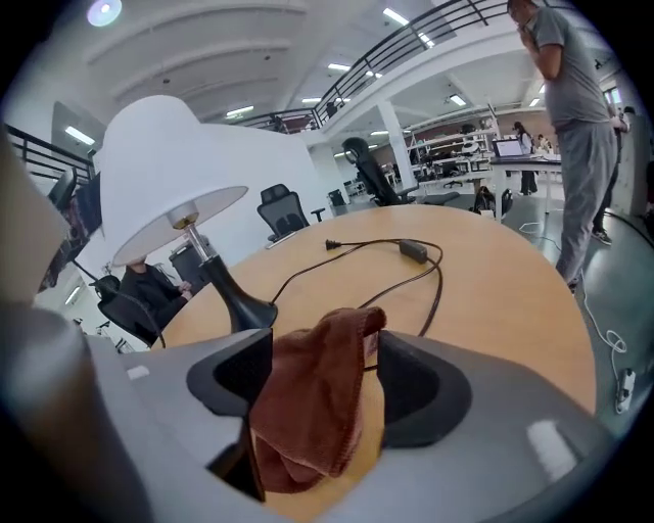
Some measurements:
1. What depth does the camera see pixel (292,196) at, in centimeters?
Roughly 173.7 centimeters
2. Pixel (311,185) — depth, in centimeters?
Roughly 291.2 centimeters
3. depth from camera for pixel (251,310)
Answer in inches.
Roughly 8.9 inches
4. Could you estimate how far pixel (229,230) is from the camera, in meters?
Roughly 2.178 meters
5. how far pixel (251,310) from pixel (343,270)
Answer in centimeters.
Roughly 17.8 centimeters
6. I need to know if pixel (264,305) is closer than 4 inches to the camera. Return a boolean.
False
